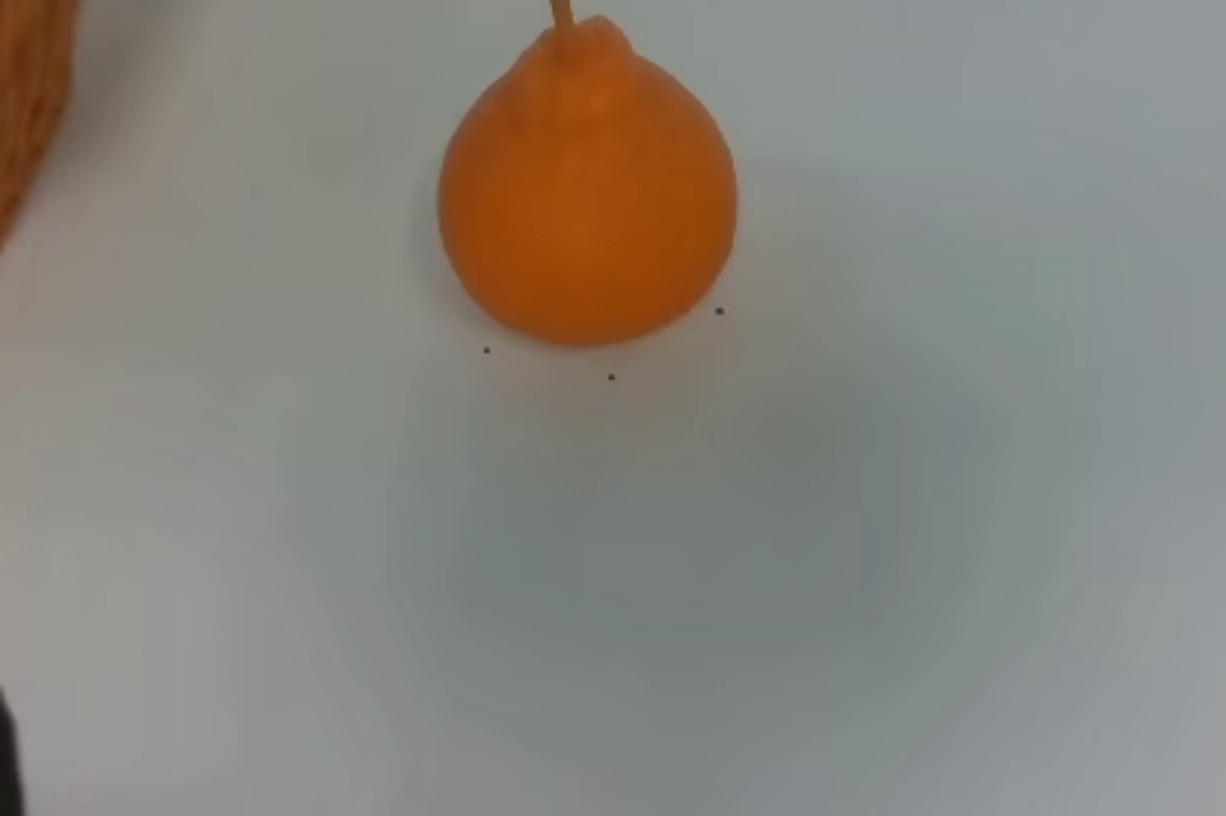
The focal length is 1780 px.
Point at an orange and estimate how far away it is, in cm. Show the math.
Position in the image: (583, 200)
Edge pixels: (481, 311), (687, 89)
Span in pixels = √((687 − 481)² + (311 − 89)²) = 303 px
Physical span ≈ 8.2 cm
Depth = focal length × physical span / span in pixels = 1780 × 8.2 / 303 = 48.2 cm
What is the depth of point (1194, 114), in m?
0.55
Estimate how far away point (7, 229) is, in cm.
52.4
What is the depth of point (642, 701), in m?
0.42
